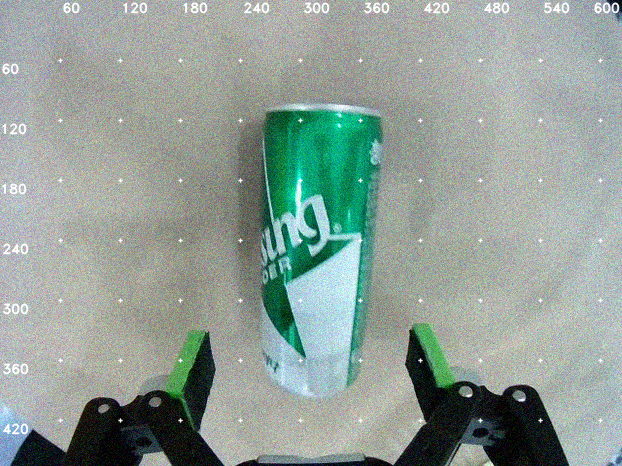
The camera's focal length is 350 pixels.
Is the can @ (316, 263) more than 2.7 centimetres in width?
Yes

